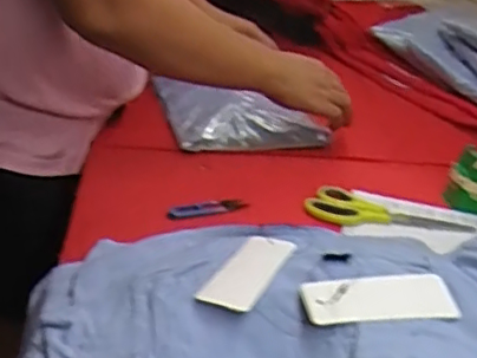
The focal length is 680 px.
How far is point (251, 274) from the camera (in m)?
0.607
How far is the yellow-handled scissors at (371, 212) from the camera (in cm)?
79.5
